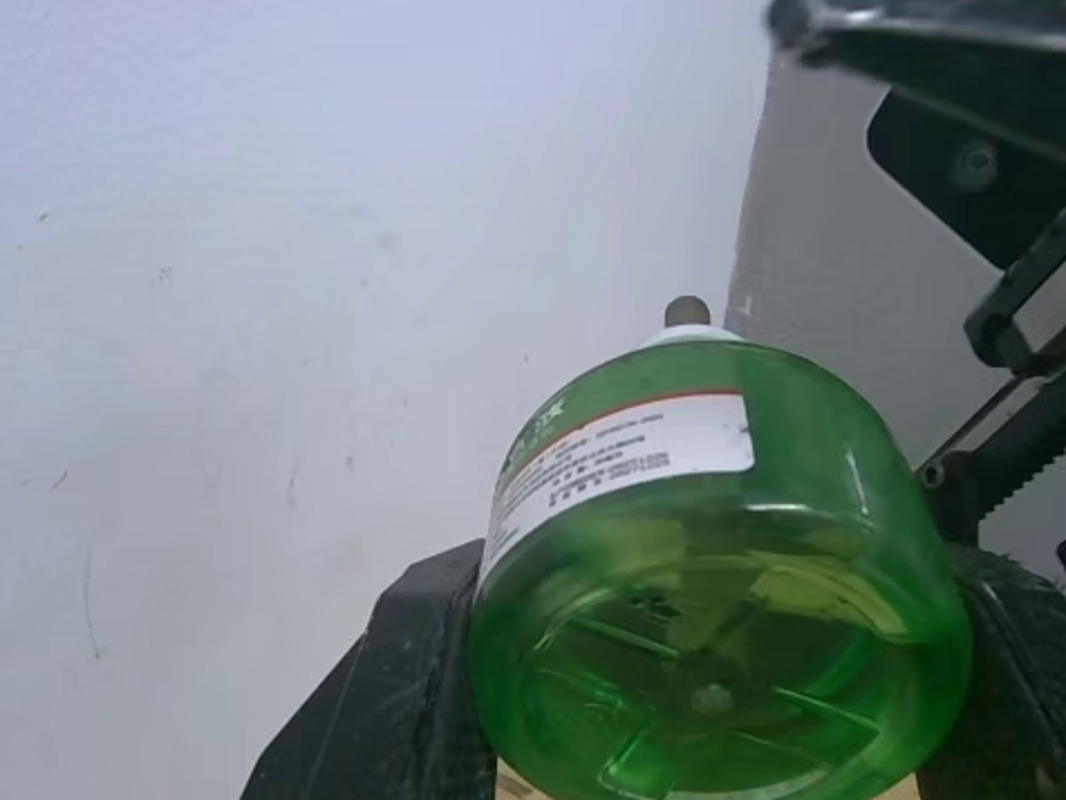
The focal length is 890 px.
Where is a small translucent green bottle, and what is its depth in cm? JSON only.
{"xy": [719, 639], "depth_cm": 7.5}
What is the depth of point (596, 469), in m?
0.07
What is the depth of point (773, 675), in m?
0.08
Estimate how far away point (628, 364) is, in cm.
8.5
